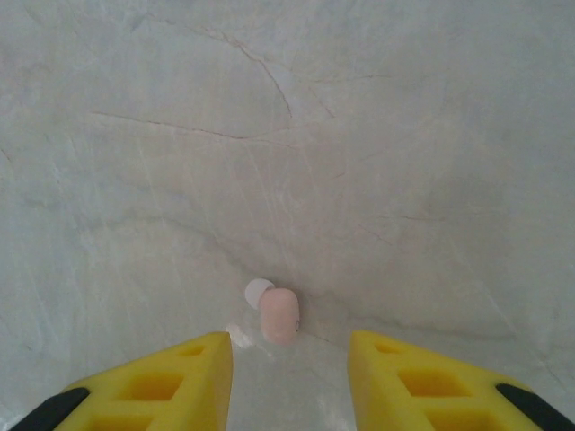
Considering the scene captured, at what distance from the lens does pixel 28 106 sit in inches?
8.39

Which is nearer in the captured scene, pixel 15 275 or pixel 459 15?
pixel 459 15

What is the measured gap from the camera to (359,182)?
0.130m

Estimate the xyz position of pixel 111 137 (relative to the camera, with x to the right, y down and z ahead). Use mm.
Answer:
(-90, -41, 184)

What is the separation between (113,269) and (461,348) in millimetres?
164

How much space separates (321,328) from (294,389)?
2.9 cm

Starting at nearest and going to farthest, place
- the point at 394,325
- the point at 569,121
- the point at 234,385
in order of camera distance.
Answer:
the point at 569,121
the point at 394,325
the point at 234,385

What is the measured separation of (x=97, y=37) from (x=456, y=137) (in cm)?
18.6

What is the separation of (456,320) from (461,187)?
4.5 centimetres

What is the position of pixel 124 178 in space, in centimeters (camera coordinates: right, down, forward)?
(-8.1, -2.0, 18.0)

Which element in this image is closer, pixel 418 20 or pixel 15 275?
pixel 418 20

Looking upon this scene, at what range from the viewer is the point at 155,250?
0.172 m

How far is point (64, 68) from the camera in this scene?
198 millimetres

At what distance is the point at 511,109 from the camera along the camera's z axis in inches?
4.33

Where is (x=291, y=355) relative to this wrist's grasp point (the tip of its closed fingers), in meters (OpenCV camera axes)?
(0.002, 0.021, 0.051)

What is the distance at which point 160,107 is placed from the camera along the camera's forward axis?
0.169 m

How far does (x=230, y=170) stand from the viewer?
0.504ft

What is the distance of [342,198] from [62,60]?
18.2 centimetres

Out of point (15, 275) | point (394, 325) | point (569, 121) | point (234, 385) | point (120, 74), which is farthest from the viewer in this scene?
point (15, 275)

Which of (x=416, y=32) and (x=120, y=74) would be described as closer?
(x=416, y=32)

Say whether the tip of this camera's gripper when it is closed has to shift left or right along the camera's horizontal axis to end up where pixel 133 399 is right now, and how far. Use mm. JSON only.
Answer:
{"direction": "left", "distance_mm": 31}

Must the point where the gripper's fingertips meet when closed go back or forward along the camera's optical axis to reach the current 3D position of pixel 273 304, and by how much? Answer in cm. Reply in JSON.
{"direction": "forward", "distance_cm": 3.9}

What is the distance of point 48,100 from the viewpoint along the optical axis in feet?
0.672

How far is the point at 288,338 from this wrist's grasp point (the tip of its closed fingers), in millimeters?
44

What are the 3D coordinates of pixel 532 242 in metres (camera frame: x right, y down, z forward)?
(0.077, 0.008, 0.108)

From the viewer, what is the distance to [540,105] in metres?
0.107

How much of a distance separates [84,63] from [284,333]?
178 millimetres
